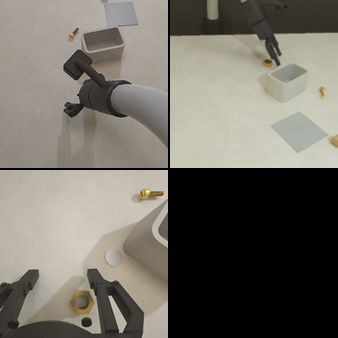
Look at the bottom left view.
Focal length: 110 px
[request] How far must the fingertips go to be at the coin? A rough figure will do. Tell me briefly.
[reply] roughly 8 cm
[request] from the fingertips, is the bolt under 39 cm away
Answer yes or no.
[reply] Yes.
